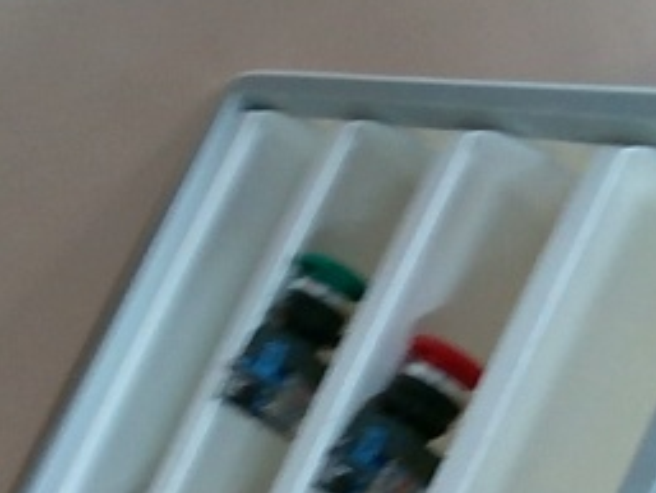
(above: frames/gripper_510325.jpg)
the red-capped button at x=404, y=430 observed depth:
15.3in.
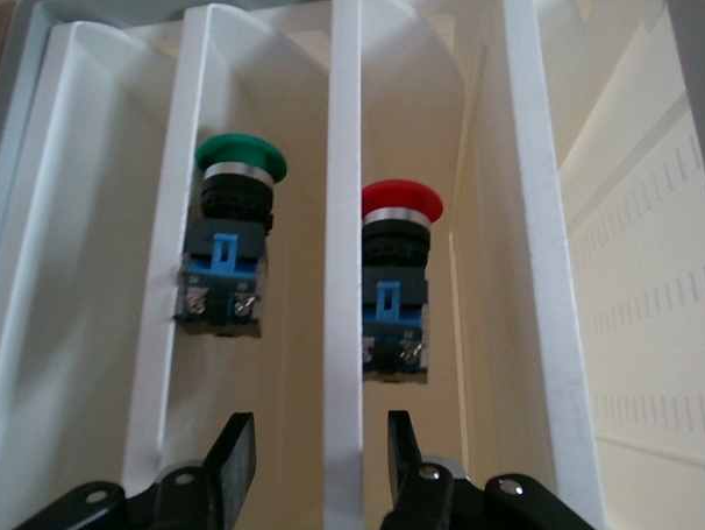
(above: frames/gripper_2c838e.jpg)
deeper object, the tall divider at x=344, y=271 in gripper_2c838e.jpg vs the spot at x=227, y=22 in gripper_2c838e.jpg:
The spot at x=227, y=22 in gripper_2c838e.jpg.
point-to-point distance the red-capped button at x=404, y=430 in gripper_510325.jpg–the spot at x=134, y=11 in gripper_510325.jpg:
9.2in.
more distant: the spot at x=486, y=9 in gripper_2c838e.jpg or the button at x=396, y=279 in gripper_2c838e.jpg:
The spot at x=486, y=9 in gripper_2c838e.jpg.
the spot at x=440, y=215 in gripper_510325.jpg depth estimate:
16.1in.
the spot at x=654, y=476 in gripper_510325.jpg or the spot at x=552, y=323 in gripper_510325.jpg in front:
The spot at x=654, y=476 in gripper_510325.jpg.
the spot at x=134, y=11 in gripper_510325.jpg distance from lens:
18.6in.
